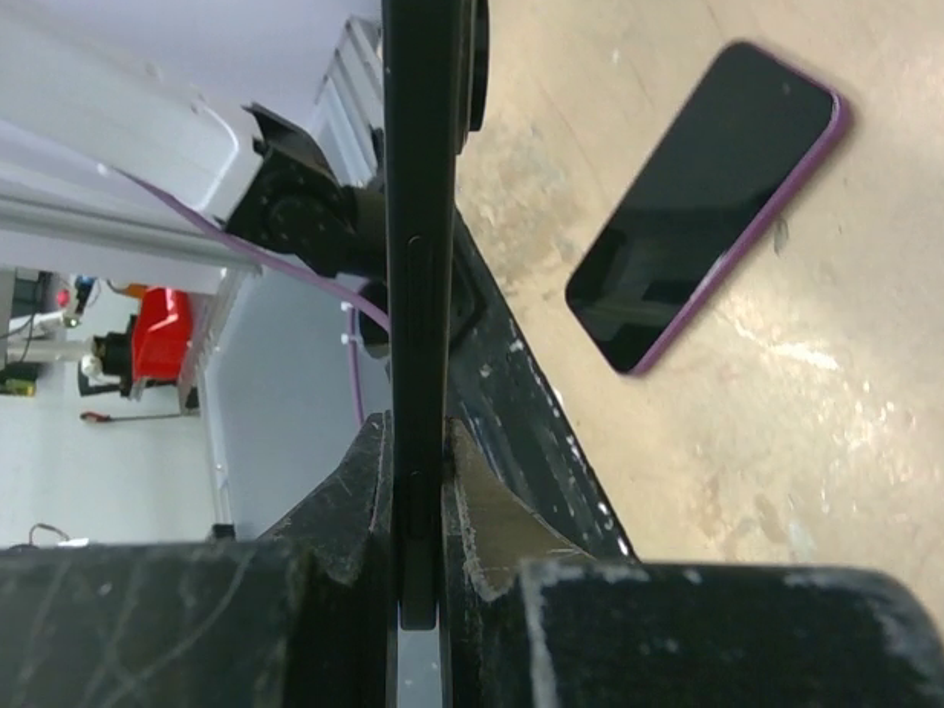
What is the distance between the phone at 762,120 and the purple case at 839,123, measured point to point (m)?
0.031 m
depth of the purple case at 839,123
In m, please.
0.243 m
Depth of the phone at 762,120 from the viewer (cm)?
26.8 cm
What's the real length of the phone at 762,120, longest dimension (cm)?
14.3 cm
